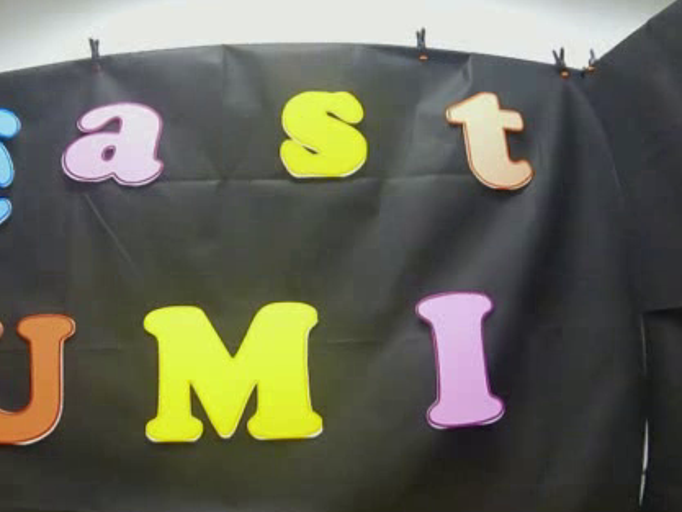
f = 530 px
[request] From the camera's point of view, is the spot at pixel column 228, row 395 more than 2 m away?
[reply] No.
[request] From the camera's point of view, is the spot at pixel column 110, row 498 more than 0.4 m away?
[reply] Yes.
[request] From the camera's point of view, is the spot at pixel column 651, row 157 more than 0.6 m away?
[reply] Yes.
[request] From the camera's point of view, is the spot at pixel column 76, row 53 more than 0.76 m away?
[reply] Yes.
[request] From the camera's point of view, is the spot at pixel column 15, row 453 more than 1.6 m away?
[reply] No.
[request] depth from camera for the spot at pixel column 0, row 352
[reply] 86.3 cm.
